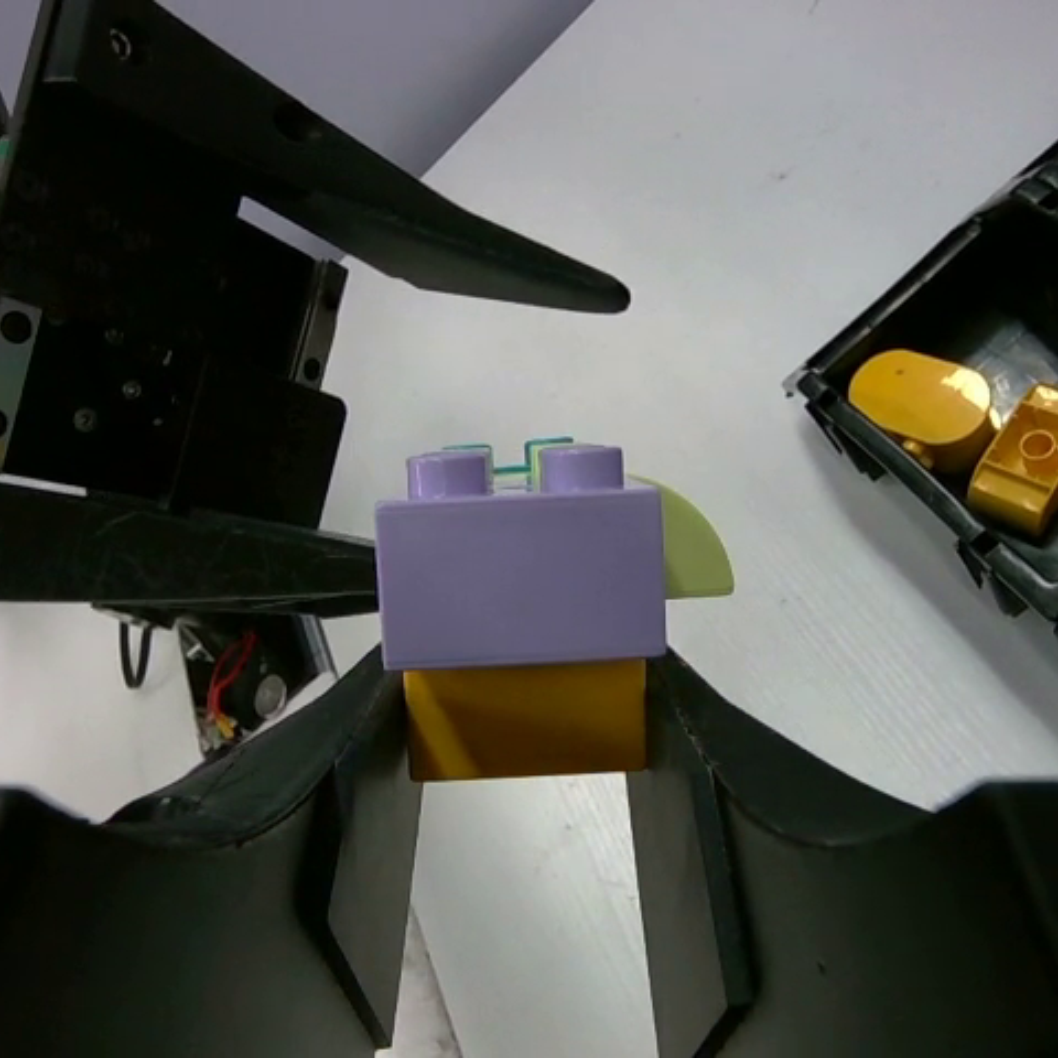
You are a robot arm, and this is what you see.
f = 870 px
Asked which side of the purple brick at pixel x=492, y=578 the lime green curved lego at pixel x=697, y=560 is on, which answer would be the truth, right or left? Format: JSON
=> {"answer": "right"}
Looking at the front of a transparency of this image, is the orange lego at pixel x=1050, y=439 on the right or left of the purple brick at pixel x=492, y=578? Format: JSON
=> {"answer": "right"}
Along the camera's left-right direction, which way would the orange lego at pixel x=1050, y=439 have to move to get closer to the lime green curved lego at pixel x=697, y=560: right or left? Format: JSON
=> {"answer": "left"}
